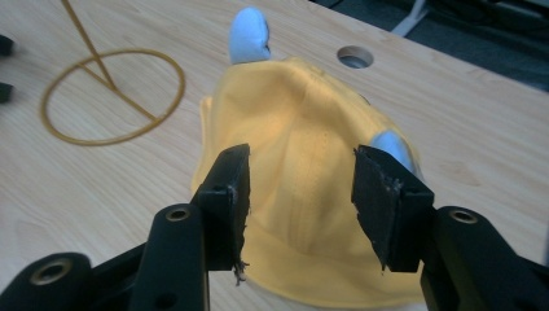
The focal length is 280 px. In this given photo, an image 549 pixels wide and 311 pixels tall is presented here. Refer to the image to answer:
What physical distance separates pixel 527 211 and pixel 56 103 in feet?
1.654

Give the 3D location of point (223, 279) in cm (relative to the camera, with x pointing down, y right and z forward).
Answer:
(9.8, -4.0, 22.1)

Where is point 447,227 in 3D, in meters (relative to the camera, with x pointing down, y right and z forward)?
(0.016, 0.039, 0.063)

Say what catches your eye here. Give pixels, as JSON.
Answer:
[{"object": "hat", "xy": [304, 188]}]

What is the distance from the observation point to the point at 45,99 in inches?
12.78

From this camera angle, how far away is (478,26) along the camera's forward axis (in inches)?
59.82

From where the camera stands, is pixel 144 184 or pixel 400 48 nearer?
pixel 144 184

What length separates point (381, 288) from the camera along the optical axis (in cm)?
20.6

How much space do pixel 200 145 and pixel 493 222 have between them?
0.289 m

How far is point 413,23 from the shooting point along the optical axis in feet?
4.795

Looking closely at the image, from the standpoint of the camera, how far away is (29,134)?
0.969ft

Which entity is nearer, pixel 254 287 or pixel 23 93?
pixel 254 287

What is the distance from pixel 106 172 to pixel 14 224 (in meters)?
0.080

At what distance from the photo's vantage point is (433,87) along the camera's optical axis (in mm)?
354

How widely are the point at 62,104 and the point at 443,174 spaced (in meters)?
0.423

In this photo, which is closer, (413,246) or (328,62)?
(413,246)

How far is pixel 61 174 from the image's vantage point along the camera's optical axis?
0.885 ft

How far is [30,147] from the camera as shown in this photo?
286mm
